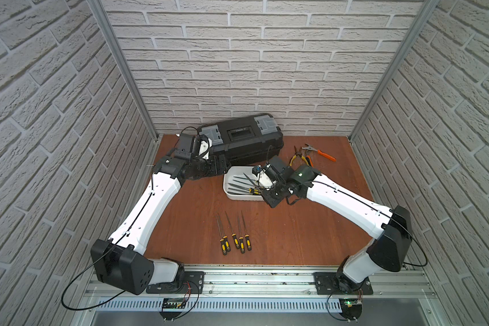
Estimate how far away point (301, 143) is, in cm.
120.6
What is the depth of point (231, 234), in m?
0.865
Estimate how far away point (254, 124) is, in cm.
104.8
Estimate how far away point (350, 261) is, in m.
0.627
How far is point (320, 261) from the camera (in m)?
0.815
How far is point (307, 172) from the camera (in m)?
0.556
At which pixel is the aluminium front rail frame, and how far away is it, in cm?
(294, 282), 77.1 cm
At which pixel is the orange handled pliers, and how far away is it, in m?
(307, 148), 1.161 m
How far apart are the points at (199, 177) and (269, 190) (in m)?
0.237
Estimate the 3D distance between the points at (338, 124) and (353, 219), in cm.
86.0
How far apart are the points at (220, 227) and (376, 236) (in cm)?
59.6
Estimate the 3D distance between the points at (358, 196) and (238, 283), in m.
0.549
